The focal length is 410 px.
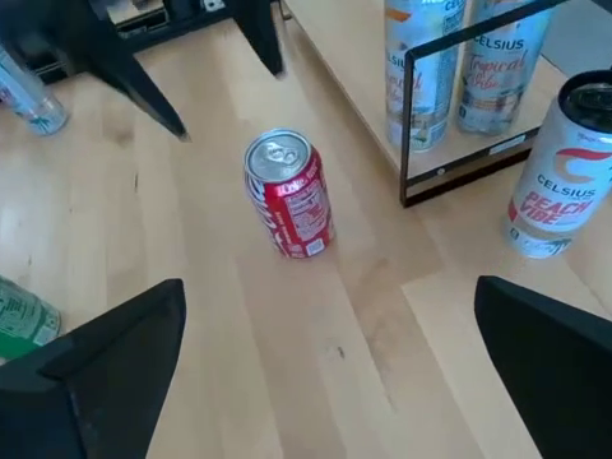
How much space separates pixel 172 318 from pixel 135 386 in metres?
0.020

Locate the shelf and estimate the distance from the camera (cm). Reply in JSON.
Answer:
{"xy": [482, 161], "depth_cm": 42.2}

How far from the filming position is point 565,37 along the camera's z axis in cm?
163.8

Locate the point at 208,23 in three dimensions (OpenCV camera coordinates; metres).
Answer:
(-0.160, -0.337, 0.672)

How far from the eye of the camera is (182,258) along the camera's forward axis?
0.438 meters

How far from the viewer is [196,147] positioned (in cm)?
52.3

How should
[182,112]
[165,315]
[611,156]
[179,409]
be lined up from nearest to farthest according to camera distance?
1. [165,315]
2. [611,156]
3. [179,409]
4. [182,112]

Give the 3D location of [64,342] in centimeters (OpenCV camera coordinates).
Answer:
(-4.1, 1.9, 6.9)

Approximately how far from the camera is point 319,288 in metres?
0.393

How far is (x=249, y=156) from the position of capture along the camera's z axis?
0.329m

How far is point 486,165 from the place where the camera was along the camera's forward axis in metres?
0.432

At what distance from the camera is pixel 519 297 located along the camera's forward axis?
0.094 m

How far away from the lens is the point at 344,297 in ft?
1.261

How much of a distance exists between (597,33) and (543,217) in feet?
5.776

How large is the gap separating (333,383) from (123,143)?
0.420m

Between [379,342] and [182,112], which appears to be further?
[182,112]

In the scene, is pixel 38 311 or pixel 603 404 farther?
pixel 38 311

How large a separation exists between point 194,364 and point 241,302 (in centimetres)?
7.0
